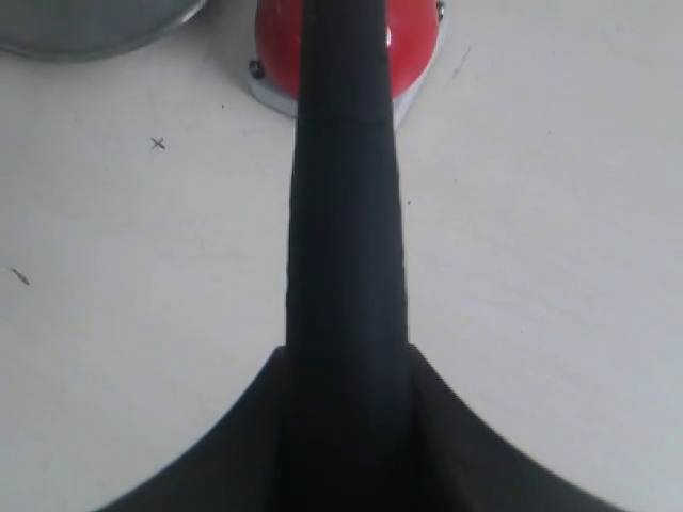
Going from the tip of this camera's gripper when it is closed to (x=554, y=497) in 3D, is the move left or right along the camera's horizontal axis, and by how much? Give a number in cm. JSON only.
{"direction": "right", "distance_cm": 2.4}

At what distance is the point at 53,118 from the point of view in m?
0.31

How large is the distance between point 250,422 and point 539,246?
0.770 ft

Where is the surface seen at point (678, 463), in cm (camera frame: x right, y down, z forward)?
(16.8, 11.3, 26.2)

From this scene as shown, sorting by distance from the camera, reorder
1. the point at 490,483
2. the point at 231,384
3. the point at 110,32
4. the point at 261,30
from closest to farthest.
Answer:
the point at 490,483
the point at 261,30
the point at 231,384
the point at 110,32

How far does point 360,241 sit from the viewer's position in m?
0.09

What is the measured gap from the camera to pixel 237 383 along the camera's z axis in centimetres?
28.0

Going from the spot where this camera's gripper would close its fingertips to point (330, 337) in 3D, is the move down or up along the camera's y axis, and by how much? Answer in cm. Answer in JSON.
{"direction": "up", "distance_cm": 1.8}

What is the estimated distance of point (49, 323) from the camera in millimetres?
291

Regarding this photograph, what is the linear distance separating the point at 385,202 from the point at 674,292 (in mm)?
249

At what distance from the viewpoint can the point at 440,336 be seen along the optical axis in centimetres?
27.7

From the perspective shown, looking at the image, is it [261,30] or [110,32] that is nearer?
[261,30]

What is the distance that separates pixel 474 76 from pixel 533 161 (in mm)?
58

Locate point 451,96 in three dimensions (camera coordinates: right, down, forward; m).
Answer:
(0.063, -0.078, 0.295)

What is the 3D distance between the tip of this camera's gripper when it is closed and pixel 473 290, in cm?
17.4

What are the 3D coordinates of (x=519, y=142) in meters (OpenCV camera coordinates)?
(0.098, -0.051, 0.290)

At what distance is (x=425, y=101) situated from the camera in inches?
11.63

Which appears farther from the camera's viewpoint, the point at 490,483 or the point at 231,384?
the point at 231,384

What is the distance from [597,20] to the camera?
11.71 inches

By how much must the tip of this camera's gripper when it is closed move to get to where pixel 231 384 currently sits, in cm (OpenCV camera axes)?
(-5.9, 4.6, 16.0)

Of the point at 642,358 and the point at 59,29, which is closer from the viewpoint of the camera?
the point at 642,358

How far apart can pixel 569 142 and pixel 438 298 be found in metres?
0.11

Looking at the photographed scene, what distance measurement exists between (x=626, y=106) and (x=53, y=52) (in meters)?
0.32

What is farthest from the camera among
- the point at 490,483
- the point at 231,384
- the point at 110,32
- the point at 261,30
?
the point at 110,32

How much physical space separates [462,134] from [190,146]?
0.15 meters

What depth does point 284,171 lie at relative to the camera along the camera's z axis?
0.969 ft

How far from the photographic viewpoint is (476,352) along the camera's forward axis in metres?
0.28
